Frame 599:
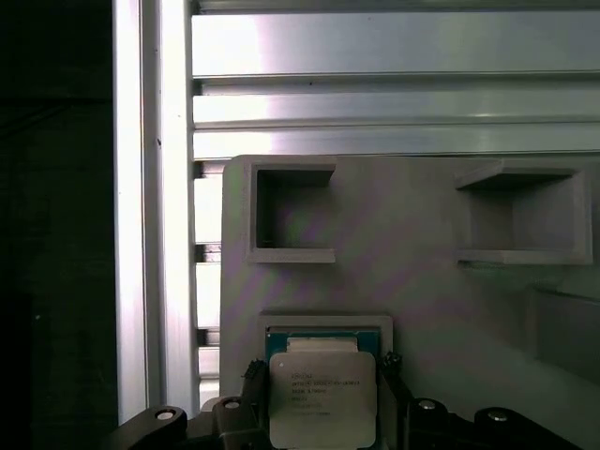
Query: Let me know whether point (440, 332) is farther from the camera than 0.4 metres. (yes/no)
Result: No
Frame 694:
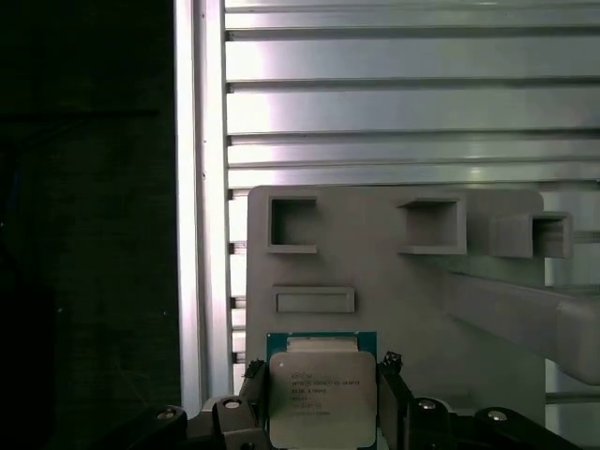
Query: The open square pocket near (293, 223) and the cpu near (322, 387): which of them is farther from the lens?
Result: The open square pocket
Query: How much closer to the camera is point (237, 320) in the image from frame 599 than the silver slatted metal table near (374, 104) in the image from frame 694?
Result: 0.108 metres
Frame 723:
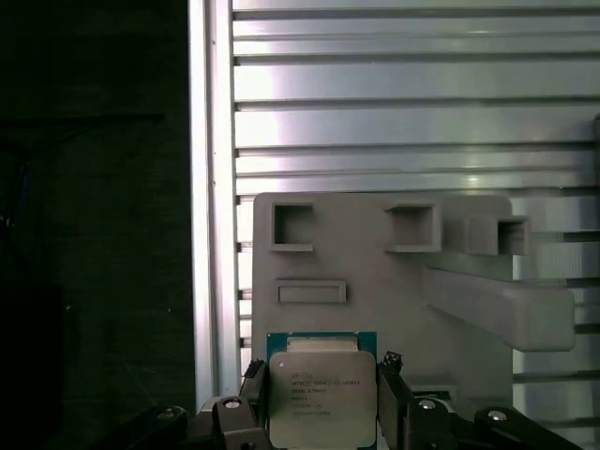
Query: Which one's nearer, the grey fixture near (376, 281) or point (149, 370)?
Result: The grey fixture near (376, 281)
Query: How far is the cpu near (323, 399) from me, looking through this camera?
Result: 0.147 metres
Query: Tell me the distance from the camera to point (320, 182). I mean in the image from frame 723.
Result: 0.316 metres
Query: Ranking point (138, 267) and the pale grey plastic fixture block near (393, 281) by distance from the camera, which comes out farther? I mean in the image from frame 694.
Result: Point (138, 267)
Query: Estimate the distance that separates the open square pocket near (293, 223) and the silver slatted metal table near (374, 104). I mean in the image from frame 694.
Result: 0.109 metres
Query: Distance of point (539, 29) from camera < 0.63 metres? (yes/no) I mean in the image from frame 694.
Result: Yes
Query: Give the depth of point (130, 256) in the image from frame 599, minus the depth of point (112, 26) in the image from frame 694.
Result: -0.937 metres
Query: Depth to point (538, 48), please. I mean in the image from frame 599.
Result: 0.181 metres
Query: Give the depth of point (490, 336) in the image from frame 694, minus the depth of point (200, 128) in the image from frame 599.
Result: 0.088 metres
